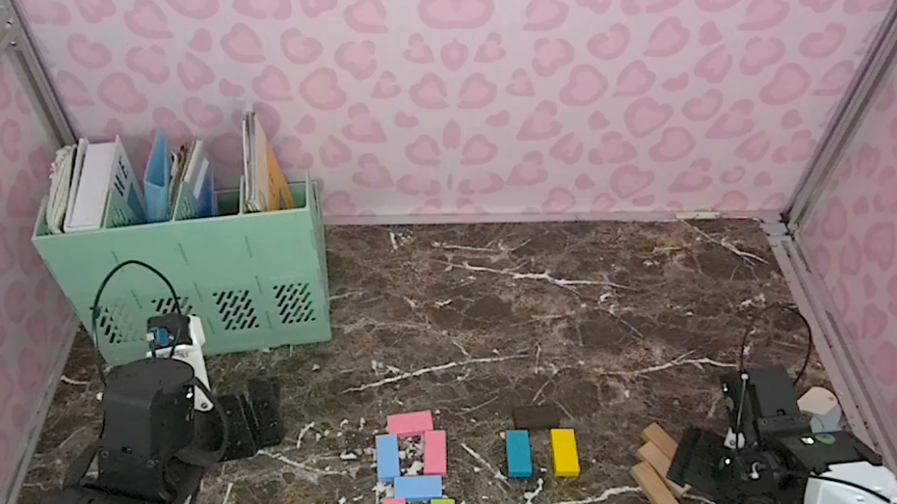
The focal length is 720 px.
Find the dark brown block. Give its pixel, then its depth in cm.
(526, 415), 99.3 cm
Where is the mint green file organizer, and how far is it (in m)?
(255, 278), 0.954 m
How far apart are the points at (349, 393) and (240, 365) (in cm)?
17.0
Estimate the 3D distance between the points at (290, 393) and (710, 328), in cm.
63.6
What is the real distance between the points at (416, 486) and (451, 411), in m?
0.12
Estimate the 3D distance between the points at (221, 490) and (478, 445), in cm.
34.2
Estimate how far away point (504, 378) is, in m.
1.04
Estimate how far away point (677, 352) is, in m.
1.06
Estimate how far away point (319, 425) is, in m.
0.99
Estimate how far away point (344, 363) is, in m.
1.06
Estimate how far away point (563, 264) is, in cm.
117.9
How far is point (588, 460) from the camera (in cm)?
95.7
